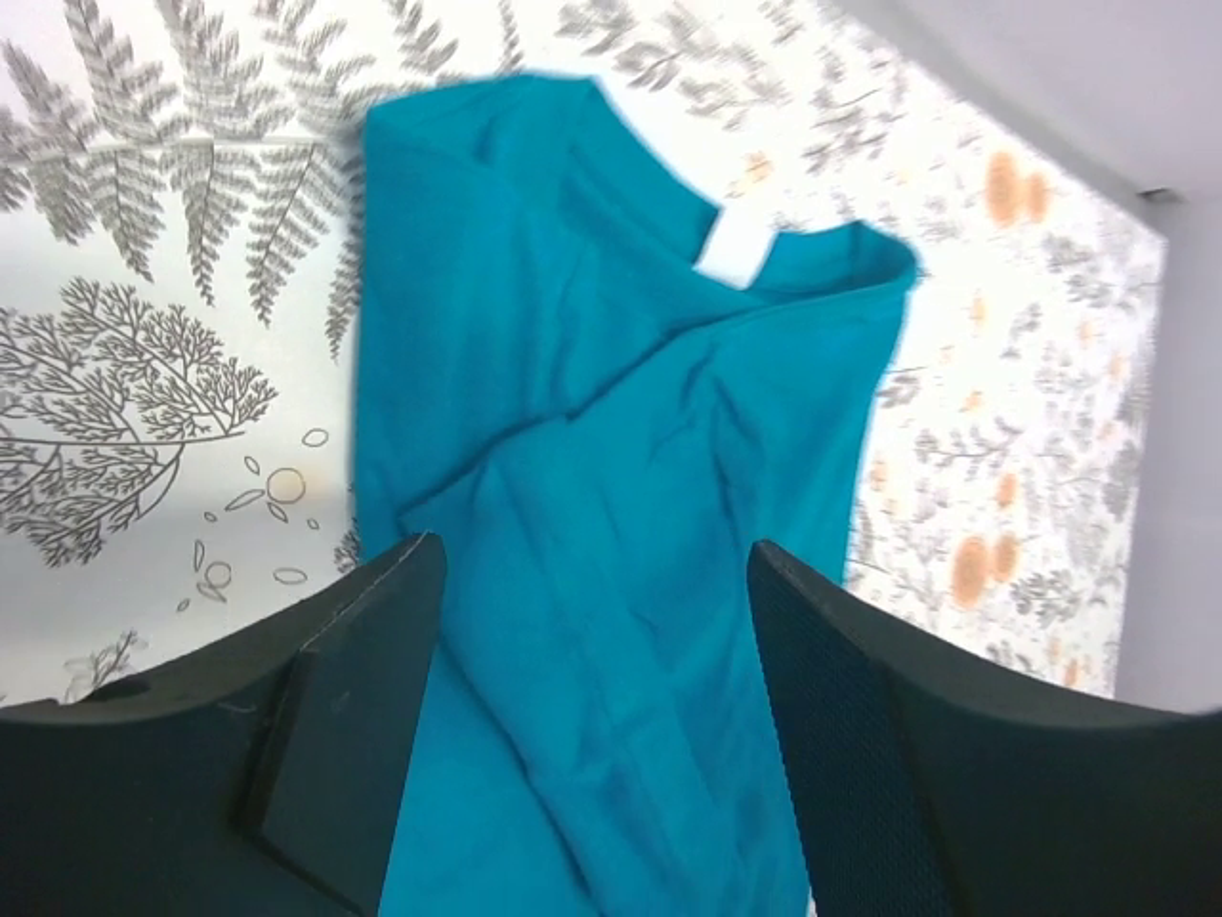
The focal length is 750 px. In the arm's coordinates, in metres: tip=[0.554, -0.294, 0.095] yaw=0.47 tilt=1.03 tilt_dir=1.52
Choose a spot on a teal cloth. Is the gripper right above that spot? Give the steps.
Teal cloth: at (600, 419)
Where the gripper would land: (438, 525)
Offset right in the picture: about 0.049 m
Offset up in the picture: about 0.028 m
Picture right, in the arm's axes = (cos(yaw), sin(yaw)) = (cos(0.47), sin(0.47)) = (0.892, 0.453)
Picture up, in the arm's axes = (-sin(yaw), cos(yaw)) = (-0.453, 0.892)
Move = offset right * picture right + offset up * picture up = 0.049 * (0.892, 0.453) + 0.028 * (-0.453, 0.892) = (0.031, 0.047) m
Target = tip + move = (0.554, -0.294) + (0.031, 0.047) = (0.585, -0.247) m
Length of the move = sqrt(0.031^2 + 0.047^2) = 0.056 m
Lined up (within 0.02 m)? 0.056 >= 0.02, so no
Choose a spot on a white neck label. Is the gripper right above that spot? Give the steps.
White neck label: at (736, 249)
Where the gripper would land: (438, 525)
Offset right in the picture: about 0.110 m
Offset up in the picture: about 0.088 m
Picture right, in the arm's axes = (cos(yaw), sin(yaw)) = (cos(0.47), sin(0.47)) = (0.892, 0.453)
Picture up, in the arm's axes = (-sin(yaw), cos(yaw)) = (-0.453, 0.892)
Move = offset right * picture right + offset up * picture up = 0.110 * (0.892, 0.453) + 0.088 * (-0.453, 0.892) = (0.058, 0.128) m
Target = tip + move = (0.554, -0.294) + (0.058, 0.128) = (0.612, -0.166) m
Length of the move = sqrt(0.058^2 + 0.128^2) = 0.141 m
Lined up (within 0.02 m)? 0.141 >= 0.02, so no
